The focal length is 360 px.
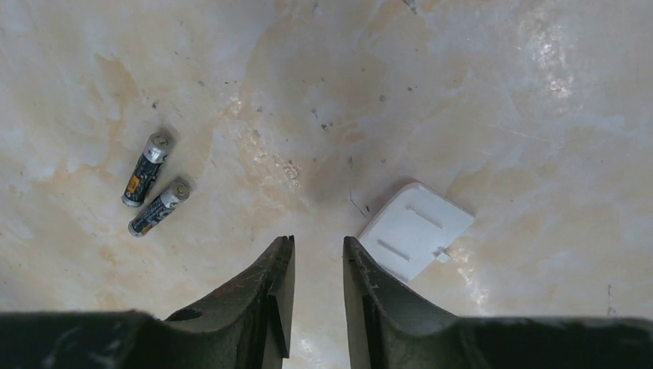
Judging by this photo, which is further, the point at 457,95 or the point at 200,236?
the point at 200,236

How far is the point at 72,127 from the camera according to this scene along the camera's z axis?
0.545 feet

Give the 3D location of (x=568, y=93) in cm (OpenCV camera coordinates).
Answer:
(8.1, -3.0, 12.0)

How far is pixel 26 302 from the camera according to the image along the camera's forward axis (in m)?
0.26

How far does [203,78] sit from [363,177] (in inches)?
2.94

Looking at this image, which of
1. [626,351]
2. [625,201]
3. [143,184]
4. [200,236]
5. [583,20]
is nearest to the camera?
[626,351]

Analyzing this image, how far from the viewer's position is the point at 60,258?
0.22 meters

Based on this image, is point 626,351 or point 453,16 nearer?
point 626,351

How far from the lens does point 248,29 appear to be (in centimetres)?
12.9

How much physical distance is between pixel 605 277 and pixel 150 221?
0.21 m

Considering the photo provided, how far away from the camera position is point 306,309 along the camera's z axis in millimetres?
201

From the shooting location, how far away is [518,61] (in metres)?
0.12

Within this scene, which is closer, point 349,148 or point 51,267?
point 349,148

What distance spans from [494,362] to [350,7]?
115 millimetres

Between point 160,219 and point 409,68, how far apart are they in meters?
0.13

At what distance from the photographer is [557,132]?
0.416ft

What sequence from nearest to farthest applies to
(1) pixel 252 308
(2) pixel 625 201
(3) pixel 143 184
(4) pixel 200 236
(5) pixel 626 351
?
(5) pixel 626 351, (1) pixel 252 308, (2) pixel 625 201, (3) pixel 143 184, (4) pixel 200 236

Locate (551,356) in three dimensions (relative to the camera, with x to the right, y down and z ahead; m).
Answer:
(0.020, 0.015, 0.031)

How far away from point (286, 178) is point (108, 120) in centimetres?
8.4

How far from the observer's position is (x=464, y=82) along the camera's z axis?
12.4 cm

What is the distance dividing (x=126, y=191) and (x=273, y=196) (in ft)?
0.23

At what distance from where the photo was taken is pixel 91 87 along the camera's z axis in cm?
15.3

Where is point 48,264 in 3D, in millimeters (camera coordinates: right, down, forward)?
(-177, 51, 226)
